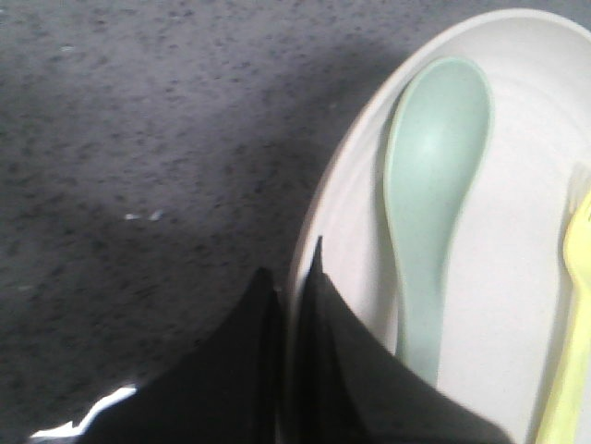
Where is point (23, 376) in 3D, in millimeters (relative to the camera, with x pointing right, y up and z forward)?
(-84, -53, 140)

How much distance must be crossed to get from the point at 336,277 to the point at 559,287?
129 millimetres

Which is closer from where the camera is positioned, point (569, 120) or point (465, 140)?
point (465, 140)

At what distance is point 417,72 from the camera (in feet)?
0.53

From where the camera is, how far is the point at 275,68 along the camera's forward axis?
0.21 meters

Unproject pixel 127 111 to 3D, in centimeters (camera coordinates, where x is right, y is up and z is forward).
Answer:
(-6.2, 3.3, 16.8)

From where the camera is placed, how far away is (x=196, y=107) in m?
0.18

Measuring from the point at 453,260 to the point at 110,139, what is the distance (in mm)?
143

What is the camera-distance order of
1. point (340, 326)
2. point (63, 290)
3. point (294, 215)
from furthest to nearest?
point (294, 215) > point (63, 290) > point (340, 326)

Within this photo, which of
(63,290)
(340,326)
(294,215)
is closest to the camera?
(340,326)

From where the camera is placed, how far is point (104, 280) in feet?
0.51

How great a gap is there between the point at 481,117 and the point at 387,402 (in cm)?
14.9

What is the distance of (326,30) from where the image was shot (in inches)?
8.86

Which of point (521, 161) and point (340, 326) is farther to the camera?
point (521, 161)

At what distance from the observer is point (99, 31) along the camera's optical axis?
6.56 inches

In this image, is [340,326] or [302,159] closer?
[340,326]

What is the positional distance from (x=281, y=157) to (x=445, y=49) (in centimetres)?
7.9

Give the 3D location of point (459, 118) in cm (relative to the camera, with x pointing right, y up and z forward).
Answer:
(6.5, 3.3, 18.1)

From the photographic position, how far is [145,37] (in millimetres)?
176

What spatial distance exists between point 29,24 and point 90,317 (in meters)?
0.10

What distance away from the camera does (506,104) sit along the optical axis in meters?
0.19

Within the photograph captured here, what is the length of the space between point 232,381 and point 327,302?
0.04m

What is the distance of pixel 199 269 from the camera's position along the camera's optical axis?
6.83 inches
